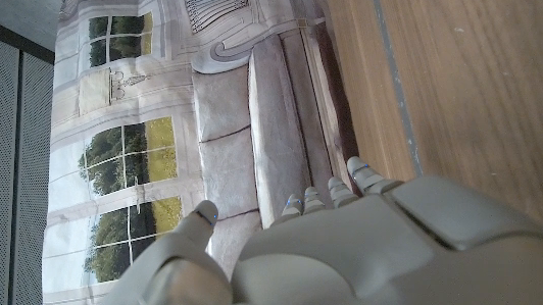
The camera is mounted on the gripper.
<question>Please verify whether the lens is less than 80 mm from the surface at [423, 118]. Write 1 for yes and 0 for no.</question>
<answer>0</answer>
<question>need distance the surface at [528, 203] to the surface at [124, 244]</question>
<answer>It comes to 65.7 cm.</answer>
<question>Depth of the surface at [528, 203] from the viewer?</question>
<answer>Looks like 11.7 cm.</answer>
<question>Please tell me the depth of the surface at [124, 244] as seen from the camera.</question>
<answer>53.2 cm.</answer>
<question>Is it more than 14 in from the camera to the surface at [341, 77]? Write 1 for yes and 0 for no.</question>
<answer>1</answer>
